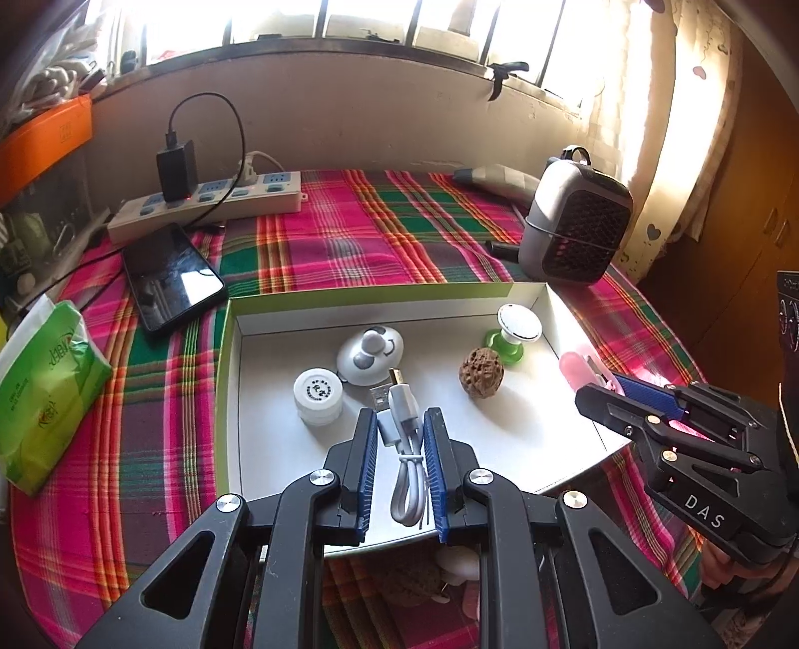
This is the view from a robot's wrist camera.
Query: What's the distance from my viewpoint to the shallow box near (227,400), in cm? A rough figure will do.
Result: Roughly 14 centimeters from the viewpoint.
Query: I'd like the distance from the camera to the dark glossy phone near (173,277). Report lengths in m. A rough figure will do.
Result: Looks like 0.21 meters.
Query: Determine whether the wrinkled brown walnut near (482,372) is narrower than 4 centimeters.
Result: Yes
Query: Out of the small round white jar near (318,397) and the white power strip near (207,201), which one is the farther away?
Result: I think the white power strip.
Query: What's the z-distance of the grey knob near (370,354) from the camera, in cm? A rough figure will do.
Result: I'd estimate 18 centimeters.
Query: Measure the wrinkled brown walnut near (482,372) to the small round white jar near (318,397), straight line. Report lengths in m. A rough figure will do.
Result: 0.09 meters
